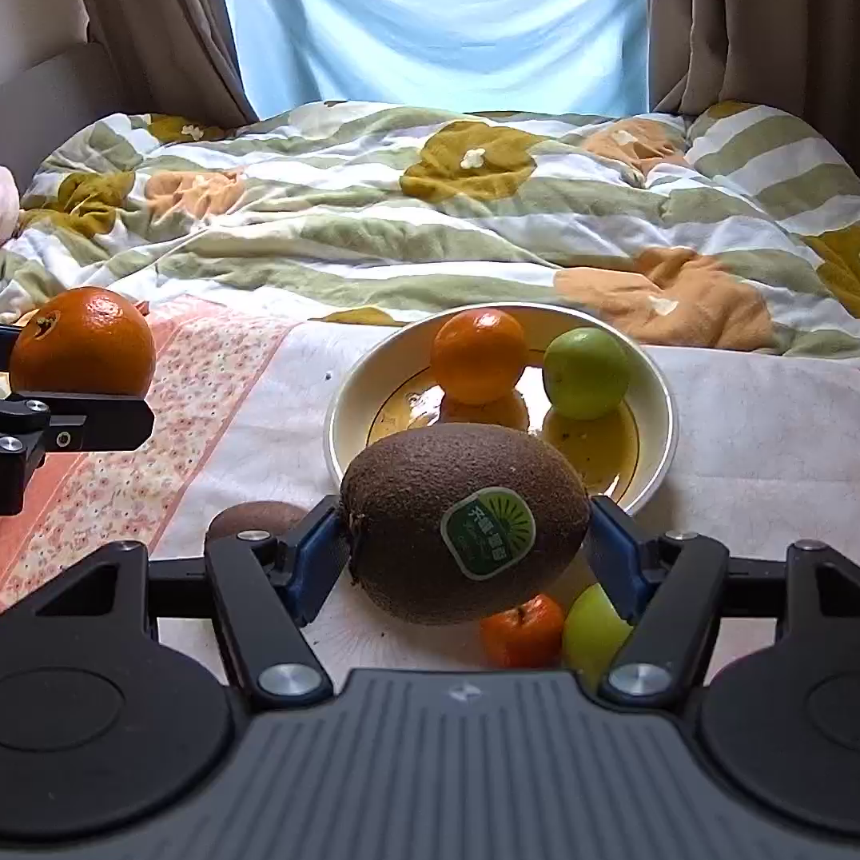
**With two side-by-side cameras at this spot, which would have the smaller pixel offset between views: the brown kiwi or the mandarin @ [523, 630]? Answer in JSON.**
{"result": "the mandarin"}

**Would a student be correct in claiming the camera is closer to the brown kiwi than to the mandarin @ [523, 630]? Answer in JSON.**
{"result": "yes"}

